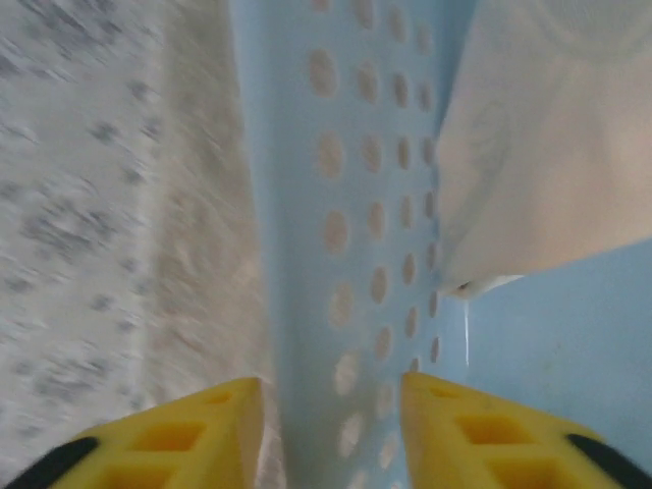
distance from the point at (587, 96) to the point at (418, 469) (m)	0.10
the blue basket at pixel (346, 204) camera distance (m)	0.09
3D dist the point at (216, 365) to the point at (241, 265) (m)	0.07
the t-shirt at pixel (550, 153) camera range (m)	0.11
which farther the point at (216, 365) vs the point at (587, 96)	point at (216, 365)
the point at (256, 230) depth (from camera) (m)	0.19
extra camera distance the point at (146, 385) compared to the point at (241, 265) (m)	0.09
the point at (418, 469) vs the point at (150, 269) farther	point at (150, 269)
